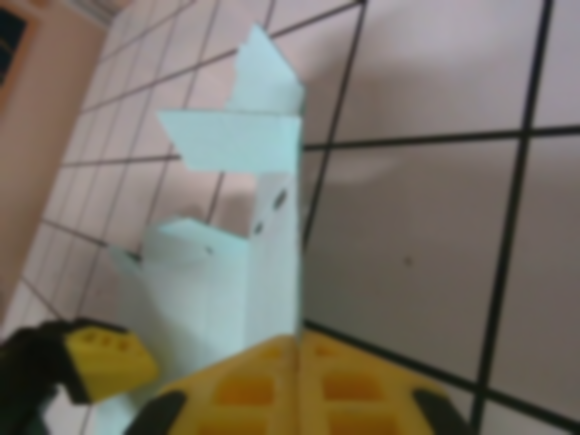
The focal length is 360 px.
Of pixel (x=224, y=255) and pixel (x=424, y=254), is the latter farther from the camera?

No.

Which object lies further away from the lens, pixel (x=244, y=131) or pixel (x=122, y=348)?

Pixel (x=122, y=348).

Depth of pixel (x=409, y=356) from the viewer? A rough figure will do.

148 mm.

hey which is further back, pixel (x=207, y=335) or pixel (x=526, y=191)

Pixel (x=207, y=335).

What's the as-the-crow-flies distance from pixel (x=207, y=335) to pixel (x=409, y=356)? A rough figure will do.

129 mm.

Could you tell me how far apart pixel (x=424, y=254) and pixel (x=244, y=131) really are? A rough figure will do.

94 mm.

